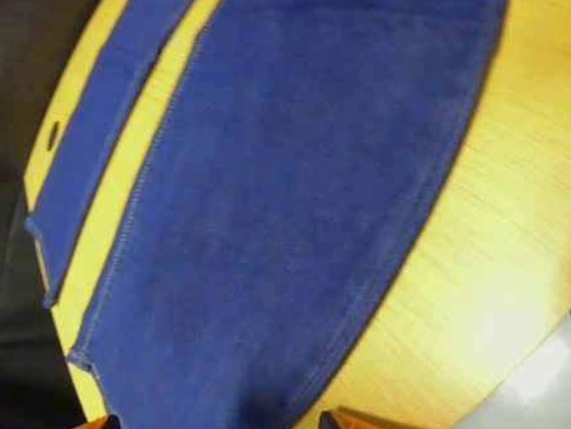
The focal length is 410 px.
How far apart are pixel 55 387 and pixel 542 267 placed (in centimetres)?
82.0

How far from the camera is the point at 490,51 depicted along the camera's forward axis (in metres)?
0.133

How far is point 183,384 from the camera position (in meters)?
0.208

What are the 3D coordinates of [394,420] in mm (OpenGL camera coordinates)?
(46, -87, -131)

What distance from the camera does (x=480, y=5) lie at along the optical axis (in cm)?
13.3

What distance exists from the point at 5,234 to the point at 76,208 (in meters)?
0.413

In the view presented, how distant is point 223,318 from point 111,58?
1.263ft

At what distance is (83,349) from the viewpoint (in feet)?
0.981

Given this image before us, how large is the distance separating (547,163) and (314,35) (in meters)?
0.138

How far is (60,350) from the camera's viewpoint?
2.330 ft

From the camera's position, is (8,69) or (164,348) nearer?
(164,348)

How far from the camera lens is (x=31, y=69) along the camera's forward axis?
1.761 ft

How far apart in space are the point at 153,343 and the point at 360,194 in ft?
0.563

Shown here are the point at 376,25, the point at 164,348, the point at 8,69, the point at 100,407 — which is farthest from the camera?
the point at 8,69

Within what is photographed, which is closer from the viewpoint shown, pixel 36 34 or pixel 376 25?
pixel 376 25

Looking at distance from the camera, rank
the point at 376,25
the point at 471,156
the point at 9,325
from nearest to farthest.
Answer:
the point at 471,156, the point at 376,25, the point at 9,325

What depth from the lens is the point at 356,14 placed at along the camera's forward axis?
0.586 ft

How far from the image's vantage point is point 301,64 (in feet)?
0.649

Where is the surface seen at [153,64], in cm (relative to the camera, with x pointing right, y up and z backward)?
(-11.7, 16.5, -34.0)

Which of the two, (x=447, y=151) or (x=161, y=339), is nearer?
(x=447, y=151)

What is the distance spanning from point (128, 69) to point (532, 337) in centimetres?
41.6

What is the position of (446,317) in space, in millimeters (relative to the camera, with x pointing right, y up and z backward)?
(59, -39, -131)

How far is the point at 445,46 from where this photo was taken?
0.474 ft
